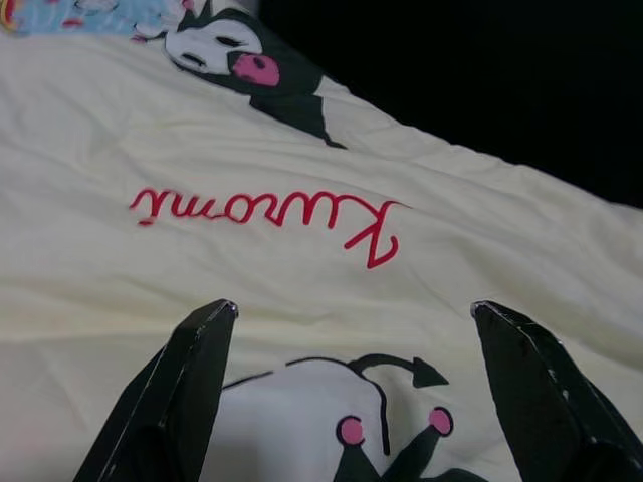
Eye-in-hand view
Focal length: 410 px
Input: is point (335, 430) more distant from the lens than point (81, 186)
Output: nope
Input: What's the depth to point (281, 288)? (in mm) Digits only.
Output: 232
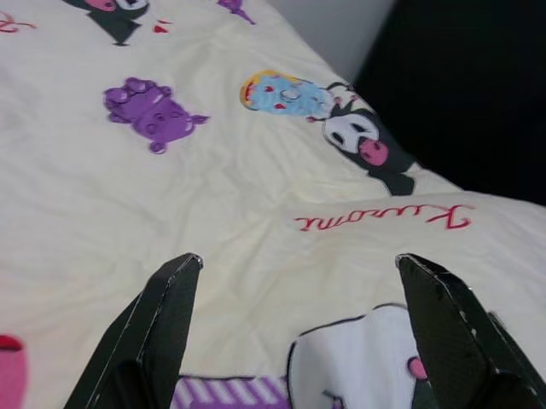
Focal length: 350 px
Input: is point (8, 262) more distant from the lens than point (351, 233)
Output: nope
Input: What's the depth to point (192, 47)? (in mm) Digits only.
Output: 567
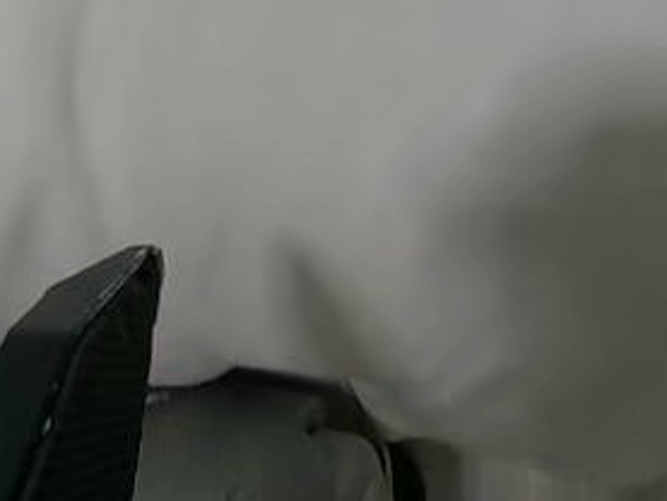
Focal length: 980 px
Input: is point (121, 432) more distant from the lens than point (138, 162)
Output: nope
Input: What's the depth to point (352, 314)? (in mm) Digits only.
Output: 186
